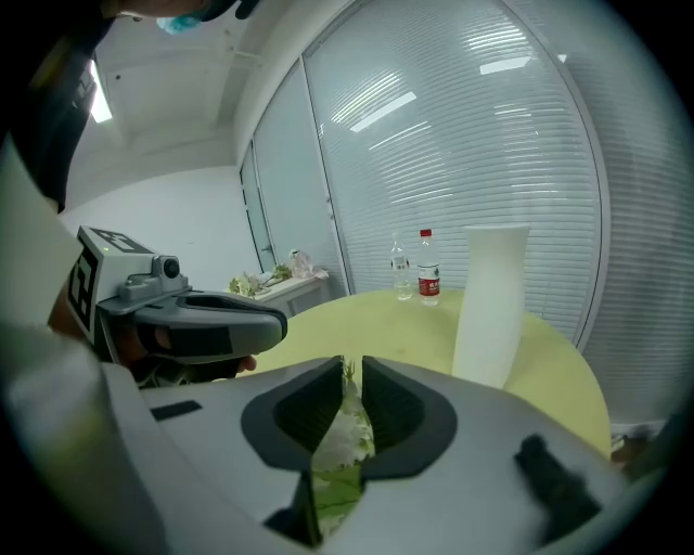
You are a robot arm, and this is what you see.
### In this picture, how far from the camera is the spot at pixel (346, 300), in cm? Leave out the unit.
67.1

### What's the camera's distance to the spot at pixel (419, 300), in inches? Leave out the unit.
21.3

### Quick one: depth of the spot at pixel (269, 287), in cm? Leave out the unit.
93.3

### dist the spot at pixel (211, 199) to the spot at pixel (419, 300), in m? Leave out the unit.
2.931

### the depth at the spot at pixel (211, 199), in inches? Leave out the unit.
74.5

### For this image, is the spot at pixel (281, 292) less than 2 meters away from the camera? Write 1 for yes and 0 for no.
1

